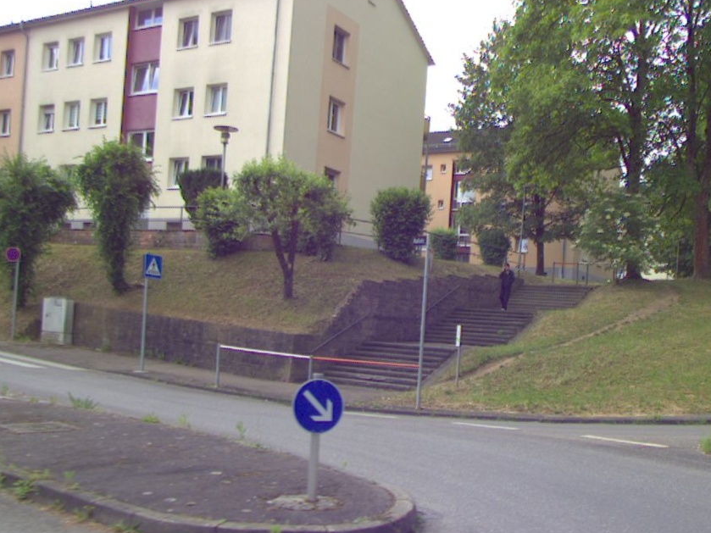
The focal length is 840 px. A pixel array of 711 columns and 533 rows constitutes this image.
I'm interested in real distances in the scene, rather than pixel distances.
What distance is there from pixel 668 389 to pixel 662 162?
20.9 metres

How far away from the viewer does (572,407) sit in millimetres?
18457

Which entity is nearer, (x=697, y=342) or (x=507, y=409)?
(x=507, y=409)

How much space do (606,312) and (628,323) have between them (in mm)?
1486

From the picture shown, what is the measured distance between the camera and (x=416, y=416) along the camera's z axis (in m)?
16.1

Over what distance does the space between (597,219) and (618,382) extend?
44.3ft

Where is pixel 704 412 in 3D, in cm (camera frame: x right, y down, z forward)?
(760, 301, 1787)

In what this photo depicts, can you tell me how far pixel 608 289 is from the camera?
32157mm

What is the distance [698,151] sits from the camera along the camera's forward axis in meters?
39.0

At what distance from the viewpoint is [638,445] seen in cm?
1174

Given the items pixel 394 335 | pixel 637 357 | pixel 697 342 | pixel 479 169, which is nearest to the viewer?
pixel 637 357

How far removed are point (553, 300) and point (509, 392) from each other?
1384 cm

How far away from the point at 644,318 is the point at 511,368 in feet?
24.5

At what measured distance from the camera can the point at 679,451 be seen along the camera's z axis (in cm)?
1109

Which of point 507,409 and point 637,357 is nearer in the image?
point 507,409

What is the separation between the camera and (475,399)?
1879 cm

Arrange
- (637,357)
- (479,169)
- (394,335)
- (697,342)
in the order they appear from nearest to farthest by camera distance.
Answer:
(637,357), (697,342), (394,335), (479,169)

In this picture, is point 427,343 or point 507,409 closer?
point 507,409

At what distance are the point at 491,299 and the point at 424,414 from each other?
53.0 ft

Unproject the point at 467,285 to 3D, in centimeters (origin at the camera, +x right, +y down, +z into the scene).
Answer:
(423, 70, 3071)

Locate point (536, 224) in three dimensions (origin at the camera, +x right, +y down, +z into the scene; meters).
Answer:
(11.95, -2.55, 54.69)

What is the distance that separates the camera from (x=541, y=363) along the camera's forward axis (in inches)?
860

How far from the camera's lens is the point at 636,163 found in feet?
112
